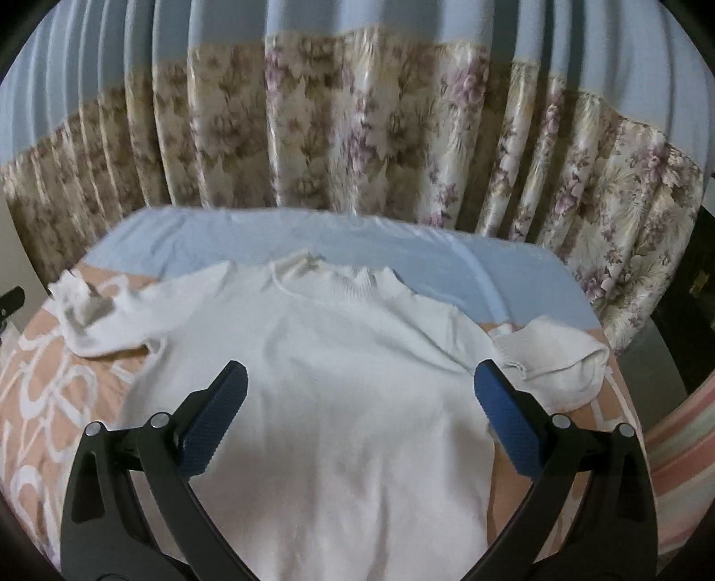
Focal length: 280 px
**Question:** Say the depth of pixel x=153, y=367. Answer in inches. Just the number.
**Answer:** 9.4

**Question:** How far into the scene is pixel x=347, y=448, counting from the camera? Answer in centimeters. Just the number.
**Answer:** 20.6

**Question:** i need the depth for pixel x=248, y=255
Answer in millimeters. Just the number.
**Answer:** 416

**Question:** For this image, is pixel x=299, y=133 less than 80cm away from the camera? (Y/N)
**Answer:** Y.

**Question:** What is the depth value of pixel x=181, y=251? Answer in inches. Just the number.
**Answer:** 16.3

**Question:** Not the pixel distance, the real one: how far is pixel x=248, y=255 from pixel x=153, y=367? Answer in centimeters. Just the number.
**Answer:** 23.4

